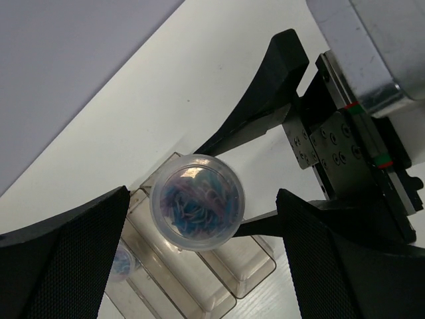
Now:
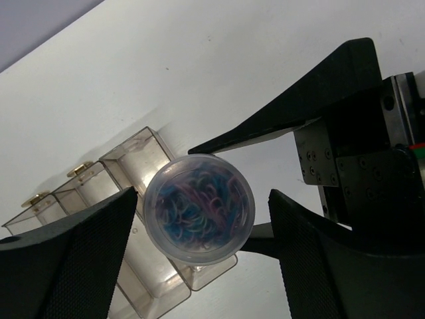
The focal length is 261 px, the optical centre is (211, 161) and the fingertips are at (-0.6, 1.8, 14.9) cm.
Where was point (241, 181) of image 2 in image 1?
[229, 173]
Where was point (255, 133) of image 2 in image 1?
[234, 129]
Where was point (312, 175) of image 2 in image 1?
[303, 159]
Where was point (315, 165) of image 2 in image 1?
[302, 149]
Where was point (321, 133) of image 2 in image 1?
[296, 118]
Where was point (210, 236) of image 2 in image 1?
[213, 226]
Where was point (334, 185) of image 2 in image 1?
[316, 161]
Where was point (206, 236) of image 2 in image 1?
[209, 225]
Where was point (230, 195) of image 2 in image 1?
[222, 186]
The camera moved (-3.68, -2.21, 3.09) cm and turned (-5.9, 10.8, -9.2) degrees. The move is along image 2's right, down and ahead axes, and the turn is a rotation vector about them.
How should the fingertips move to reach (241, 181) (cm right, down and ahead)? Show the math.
Match in image 1: (229, 173)
Lens distortion: small
Without the rotation = (229, 173) rotated by (5.9, -10.8, 9.2) degrees = (180, 145)
Disparity in x = 180 − 241 = -61 px
Pixels from centre = 180 − 211 = -31 px
Depth = (focal length × move right − pixels from centre × move ahead) ÷ disparity = (261 × (-3.68) − (-31) × 3.09) ÷ (-61) = (-960.48 − (-95.79)) ÷ (-61) = -864.69 ÷ (-61) = 14.2 cm
Right of the camera = (x − centre x) × depth ÷ focal length = (241 − 211) × 14.2 ÷ 261 = 1.6 cm
Down from the camera = (y − centre y) × depth ÷ focal length = (181 − 161) × 14.2 ÷ 261 = 1.1 cm
Offset = (right, down, depth) − fingertips = (1.6, 1.1, 14.2) − (-0.6, 1.8, 14.9) = (2.2, -0.7, -0.7) cm
Between the fingers? maybe
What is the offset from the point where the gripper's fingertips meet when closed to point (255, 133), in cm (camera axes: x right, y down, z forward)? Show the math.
Match in image 1: (234, 129)
Lens distortion: small
Without the rotation = (234, 129) rotated by (5.9, -10.8, 9.2) degrees = (192, 102)
Disparity in x = 192 − 255 = -63 px
Pixels from centre = 192 − 211 = -19 px
Depth = (focal length × move right − pixels from centre × move ahead) ÷ disparity = (261 × (-3.68) − (-19) × 3.09) ÷ (-63) = (-960.48 − (-58.71)) ÷ (-63) = -901.77 ÷ (-63) = 14.3 cm
Right of the camera = (x − centre x) × depth ÷ focal length = (255 − 211) × 14.3 ÷ 261 = 2.4 cm
Down from the camera = (y − centre y) × depth ÷ focal length = (133 − 161) × 14.3 ÷ 261 = -1.5 cm
Offset = (right, down, depth) − fingertips = (2.4, -1.5, 14.3) − (-0.6, 1.8, 14.9) = (3.0, -3.3, -0.6) cm
Between the fingers? no
